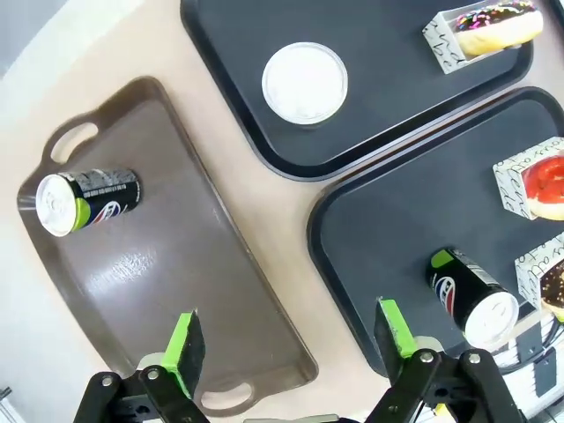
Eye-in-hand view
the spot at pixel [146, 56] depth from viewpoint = 30.0 cm
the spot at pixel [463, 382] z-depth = 8.2 cm
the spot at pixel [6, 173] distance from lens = 35.5 cm
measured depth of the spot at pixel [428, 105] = 28.1 cm
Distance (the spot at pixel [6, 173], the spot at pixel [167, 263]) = 31.5 cm
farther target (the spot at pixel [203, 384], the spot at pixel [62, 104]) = the spot at pixel [203, 384]
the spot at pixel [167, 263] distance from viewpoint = 34.9 cm
